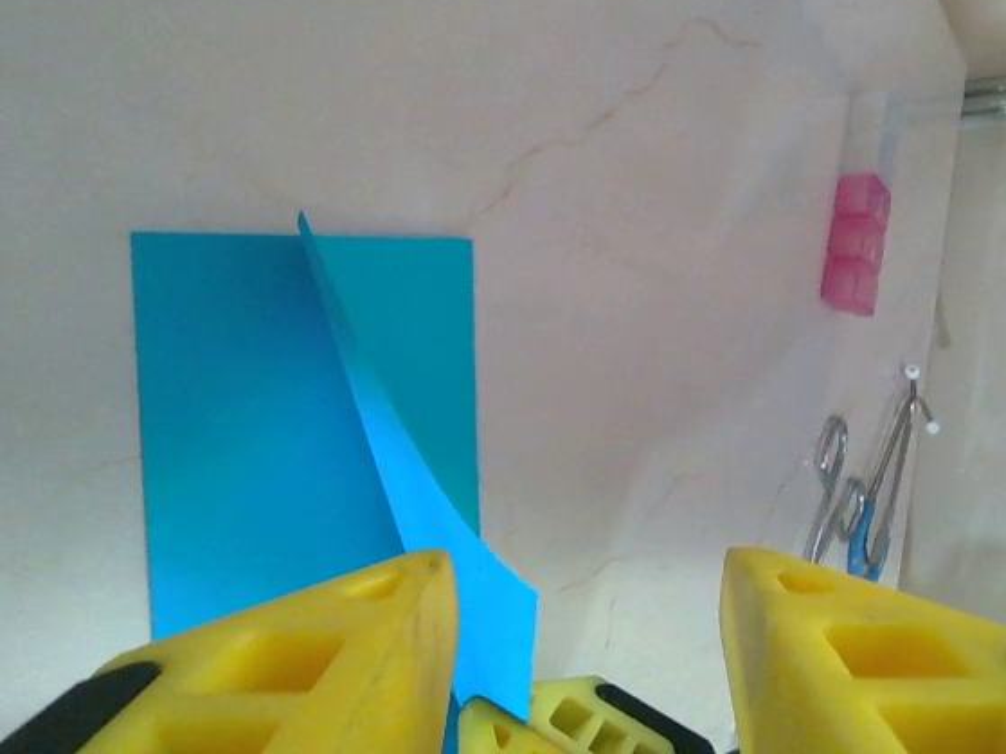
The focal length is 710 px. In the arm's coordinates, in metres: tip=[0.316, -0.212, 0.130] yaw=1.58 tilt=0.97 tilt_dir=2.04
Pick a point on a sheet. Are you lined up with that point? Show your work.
Sheet: pixel (254, 412)
Where the gripper would land, going straight down: (202, 454)
Error right in the image: about 0.012 m
Error up in the image: about 0.008 m
Image right, in the arm's axes = (cos(yaw), sin(yaw)) = (cos(1.58), sin(1.58)) = (-0.009, 1.000)
Image up, in the arm's axes = (-sin(yaw), cos(yaw)) = (-1.000, -0.009)
Move = error right * image right + error up * image up = 0.012 * (-0.009, 1.000) + 0.008 * (-1.000, -0.009) = (-0.008, 0.012) m
New position = tip + move = (0.316, -0.212) + (-0.008, 0.012) = (0.308, -0.200) m
Length of the move = sqrt((-0.008)^2 + 0.012^2) = 0.014 m
Lined up (within 0.02 m)? 0.014 < 0.02, so yes
